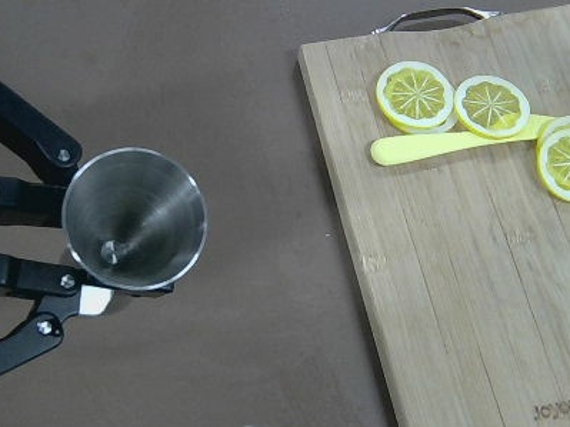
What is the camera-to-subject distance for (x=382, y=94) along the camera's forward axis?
507 mm

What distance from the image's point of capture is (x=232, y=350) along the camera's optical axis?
44.9 cm

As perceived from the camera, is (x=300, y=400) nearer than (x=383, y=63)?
Yes

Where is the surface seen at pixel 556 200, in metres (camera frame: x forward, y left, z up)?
(0.501, -0.198, 0.009)

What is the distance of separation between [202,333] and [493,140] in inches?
10.12

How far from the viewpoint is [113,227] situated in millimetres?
256

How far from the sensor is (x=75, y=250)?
21.5cm

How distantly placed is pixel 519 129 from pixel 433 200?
3.39 inches

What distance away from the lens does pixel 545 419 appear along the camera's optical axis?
0.442 m

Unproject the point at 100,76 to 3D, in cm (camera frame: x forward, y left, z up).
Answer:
(51.2, 14.5, 10.8)

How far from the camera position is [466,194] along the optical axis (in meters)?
0.494

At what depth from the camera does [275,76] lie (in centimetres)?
53.1

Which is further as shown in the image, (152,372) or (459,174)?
(459,174)

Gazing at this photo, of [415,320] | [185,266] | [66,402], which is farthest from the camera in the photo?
[415,320]

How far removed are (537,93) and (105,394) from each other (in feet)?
1.297

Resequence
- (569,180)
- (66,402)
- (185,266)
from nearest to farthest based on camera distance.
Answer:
(185,266) < (66,402) < (569,180)

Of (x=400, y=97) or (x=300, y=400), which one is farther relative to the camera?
(x=400, y=97)

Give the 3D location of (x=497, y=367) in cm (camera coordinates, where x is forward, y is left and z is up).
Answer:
(45.1, -14.2, -10.3)

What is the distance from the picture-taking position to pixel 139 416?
425 mm

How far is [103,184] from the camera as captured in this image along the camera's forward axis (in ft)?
0.752

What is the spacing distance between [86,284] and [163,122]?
0.276m

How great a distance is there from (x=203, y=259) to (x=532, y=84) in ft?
0.958

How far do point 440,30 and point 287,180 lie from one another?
0.586ft
